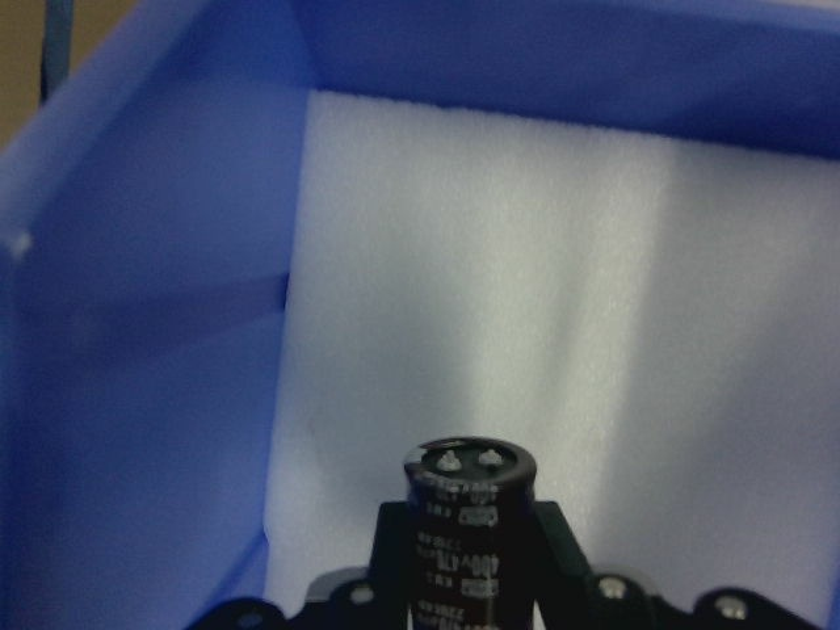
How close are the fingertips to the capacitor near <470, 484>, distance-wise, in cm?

2.6 cm.

